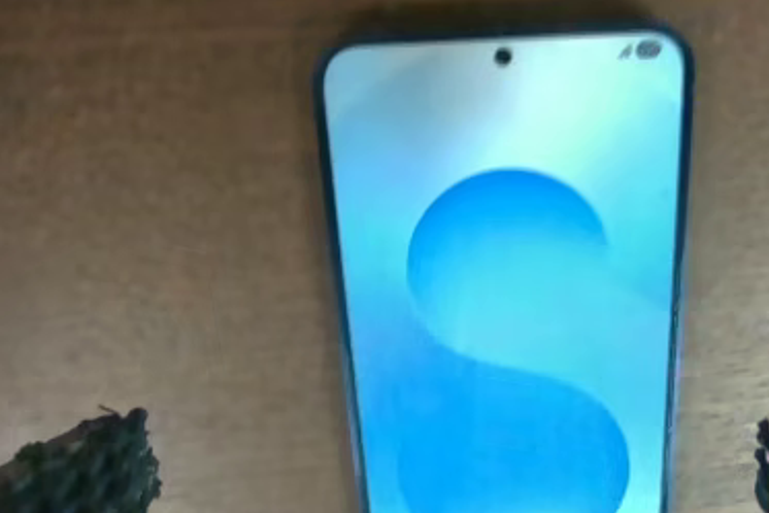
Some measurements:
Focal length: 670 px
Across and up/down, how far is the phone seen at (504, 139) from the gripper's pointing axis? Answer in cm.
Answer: right: 0.7 / up: 2.6
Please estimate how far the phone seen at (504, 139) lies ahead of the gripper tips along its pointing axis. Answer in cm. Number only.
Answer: 6.2
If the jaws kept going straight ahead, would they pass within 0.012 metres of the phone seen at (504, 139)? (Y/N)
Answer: N
